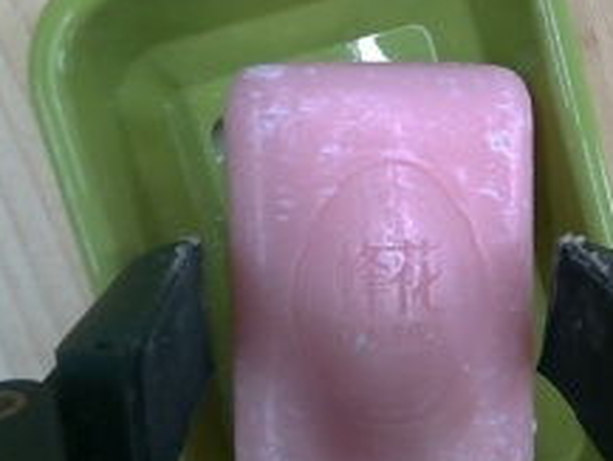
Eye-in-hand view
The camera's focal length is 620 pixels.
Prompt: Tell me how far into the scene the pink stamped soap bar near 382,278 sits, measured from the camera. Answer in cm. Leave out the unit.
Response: 8.1

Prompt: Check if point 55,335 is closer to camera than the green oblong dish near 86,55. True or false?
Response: false

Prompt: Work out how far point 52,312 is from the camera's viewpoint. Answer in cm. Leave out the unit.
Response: 13.6

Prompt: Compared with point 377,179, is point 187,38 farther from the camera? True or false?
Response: true

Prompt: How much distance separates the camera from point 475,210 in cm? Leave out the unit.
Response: 8.3

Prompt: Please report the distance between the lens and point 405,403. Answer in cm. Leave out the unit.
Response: 8.2

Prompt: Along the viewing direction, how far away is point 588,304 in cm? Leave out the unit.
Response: 8.1

